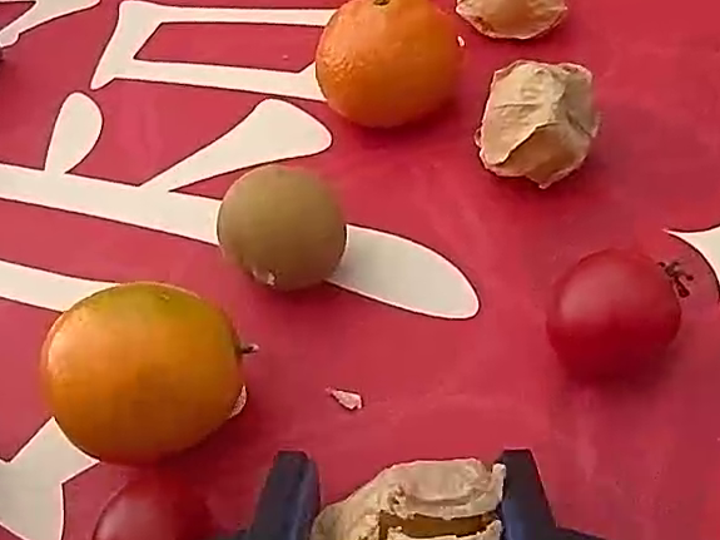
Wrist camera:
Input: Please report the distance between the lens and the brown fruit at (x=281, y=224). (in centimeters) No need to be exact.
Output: 15
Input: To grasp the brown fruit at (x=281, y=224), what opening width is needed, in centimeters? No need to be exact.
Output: 3
